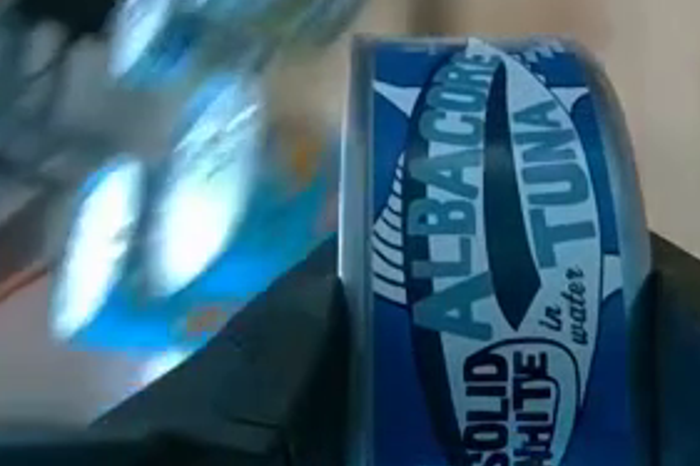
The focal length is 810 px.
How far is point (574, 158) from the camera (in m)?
0.09
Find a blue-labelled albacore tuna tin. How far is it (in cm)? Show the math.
Location: (487, 327)
Endpoints: (352, 304), (636, 304)
Span in the image = 636 - 352 = 284 px
Actual span ≈ 2.9 cm
Depth = focal length · actual span / span in the image = 810 · 2.9 / 284 = 8.3 cm
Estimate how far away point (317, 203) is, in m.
0.31
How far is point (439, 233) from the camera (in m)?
0.08
